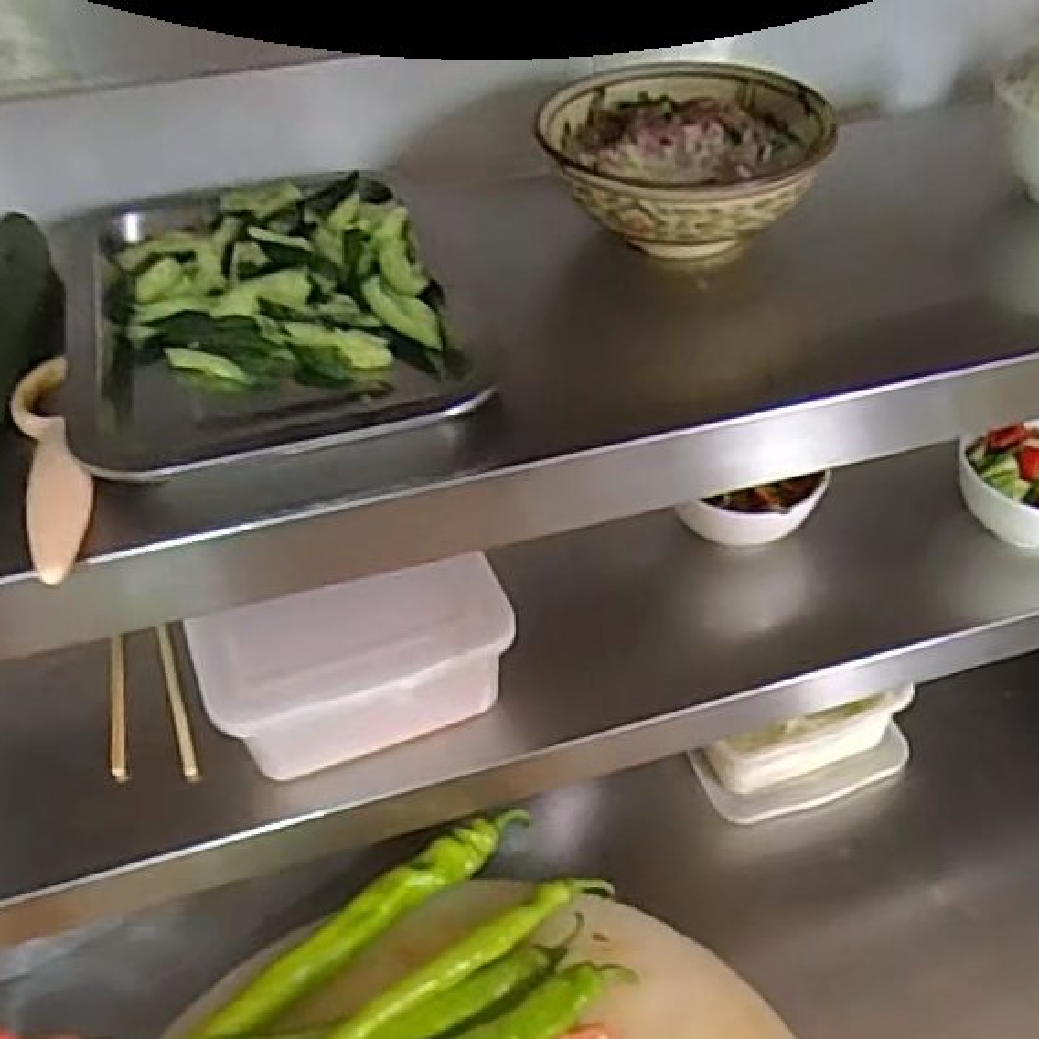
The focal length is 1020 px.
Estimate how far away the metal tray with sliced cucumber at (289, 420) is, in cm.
53.0
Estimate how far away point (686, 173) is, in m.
0.541
